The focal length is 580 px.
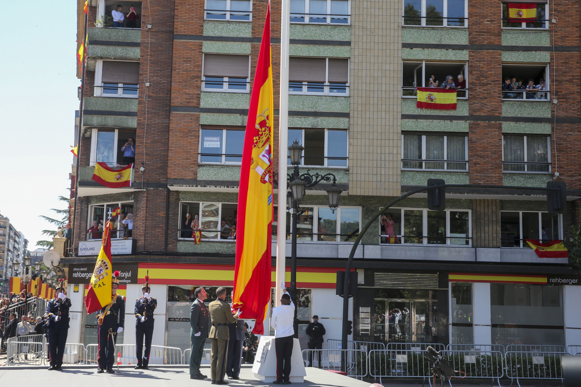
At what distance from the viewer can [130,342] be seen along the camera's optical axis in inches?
868

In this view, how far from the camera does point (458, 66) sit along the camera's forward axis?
25.0 m

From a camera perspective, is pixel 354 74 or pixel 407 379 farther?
pixel 354 74

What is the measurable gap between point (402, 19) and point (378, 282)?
11.1 meters

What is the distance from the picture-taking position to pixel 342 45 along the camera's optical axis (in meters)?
24.3

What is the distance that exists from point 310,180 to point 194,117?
303 inches

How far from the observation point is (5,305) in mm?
24766

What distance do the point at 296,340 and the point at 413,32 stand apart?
17.1 metres

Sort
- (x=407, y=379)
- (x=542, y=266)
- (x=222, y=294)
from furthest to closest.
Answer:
(x=542, y=266) > (x=407, y=379) > (x=222, y=294)

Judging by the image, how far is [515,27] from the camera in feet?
81.4

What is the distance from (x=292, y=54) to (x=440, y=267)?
10.6 meters

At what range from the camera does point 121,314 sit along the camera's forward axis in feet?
42.5

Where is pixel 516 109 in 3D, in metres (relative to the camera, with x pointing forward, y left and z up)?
(24.27, -9.42, 3.49)

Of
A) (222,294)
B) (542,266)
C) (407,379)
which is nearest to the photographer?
(222,294)

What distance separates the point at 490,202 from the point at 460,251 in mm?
2484

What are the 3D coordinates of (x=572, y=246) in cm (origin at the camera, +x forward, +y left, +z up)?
(2316, -1121, -212)

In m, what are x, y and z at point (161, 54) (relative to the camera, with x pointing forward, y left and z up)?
(24.42, 5.42, 5.83)

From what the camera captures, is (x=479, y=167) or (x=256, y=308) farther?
(x=479, y=167)

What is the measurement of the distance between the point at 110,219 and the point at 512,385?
1623cm

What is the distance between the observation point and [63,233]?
31.8 m

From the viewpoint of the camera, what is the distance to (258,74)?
1199 cm

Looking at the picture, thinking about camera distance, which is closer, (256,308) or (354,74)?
(256,308)

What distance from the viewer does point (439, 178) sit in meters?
21.5
